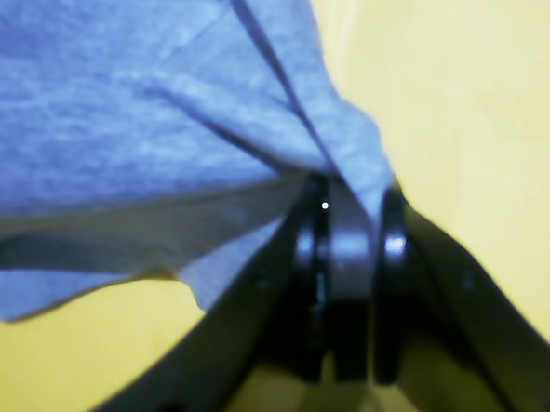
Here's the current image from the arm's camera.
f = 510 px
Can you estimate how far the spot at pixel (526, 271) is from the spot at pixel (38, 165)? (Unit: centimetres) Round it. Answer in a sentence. From the spot at pixel (38, 165) to the spot at pixel (526, 271) it is 22 cm.
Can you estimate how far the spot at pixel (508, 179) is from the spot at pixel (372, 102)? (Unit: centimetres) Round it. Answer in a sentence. From the spot at pixel (372, 102) to the spot at pixel (508, 179) it is 8 cm.
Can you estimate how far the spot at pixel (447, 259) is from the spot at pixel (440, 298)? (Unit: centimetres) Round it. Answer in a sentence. From the spot at pixel (440, 298) to the spot at pixel (447, 259) it is 1 cm.
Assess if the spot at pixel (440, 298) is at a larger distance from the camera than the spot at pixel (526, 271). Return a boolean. false
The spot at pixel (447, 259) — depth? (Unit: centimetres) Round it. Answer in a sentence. The estimated depth of the spot at pixel (447, 259) from the camera is 9 cm.
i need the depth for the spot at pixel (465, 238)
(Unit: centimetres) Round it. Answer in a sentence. In camera coordinates, the spot at pixel (465, 238) has a depth of 24 cm.
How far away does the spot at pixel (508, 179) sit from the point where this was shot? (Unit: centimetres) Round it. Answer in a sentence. Judging by eye, the spot at pixel (508, 179) is 25 cm from the camera.
